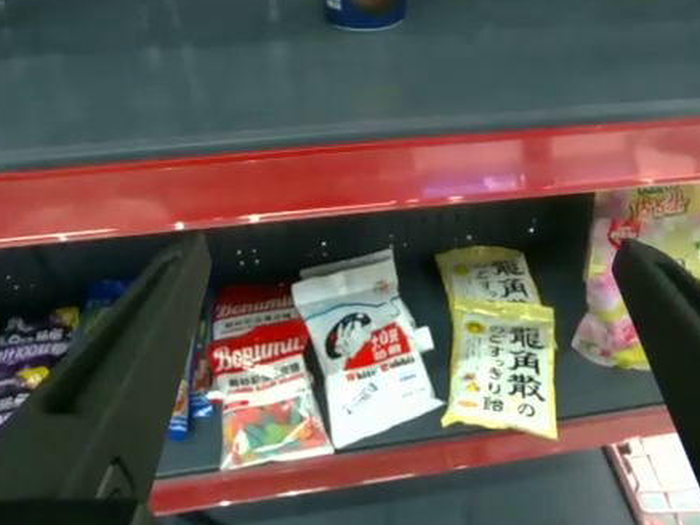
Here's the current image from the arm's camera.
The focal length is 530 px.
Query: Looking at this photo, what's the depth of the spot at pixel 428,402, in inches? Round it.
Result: 24
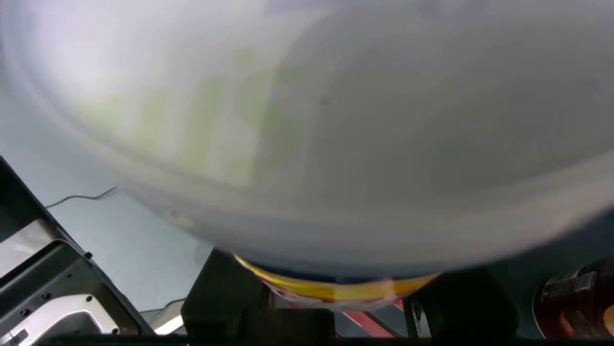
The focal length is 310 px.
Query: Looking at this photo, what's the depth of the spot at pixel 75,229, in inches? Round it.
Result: 55
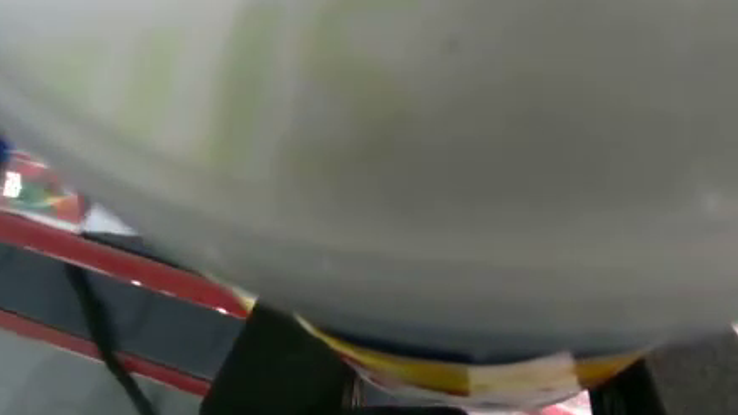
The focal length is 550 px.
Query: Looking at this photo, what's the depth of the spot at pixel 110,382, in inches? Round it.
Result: 43
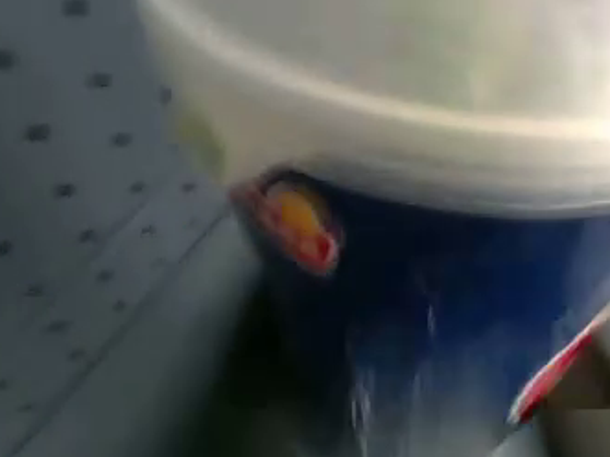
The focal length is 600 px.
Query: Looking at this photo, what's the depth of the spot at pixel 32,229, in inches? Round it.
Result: 7
